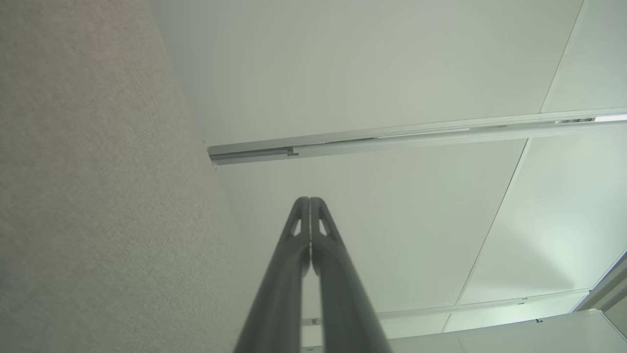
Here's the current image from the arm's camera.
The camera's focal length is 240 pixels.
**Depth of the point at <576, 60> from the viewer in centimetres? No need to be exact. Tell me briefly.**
Depth: 52 cm.

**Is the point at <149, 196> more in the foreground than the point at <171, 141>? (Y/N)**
Y

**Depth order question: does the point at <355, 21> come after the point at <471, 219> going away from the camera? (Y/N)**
N

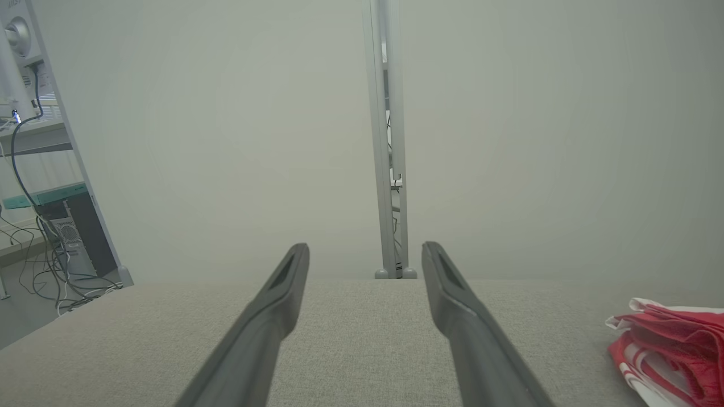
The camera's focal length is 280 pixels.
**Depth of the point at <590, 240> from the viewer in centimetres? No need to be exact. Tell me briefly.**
Depth: 62 cm.

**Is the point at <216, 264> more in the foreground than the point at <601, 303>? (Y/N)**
N

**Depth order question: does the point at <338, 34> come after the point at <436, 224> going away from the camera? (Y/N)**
N

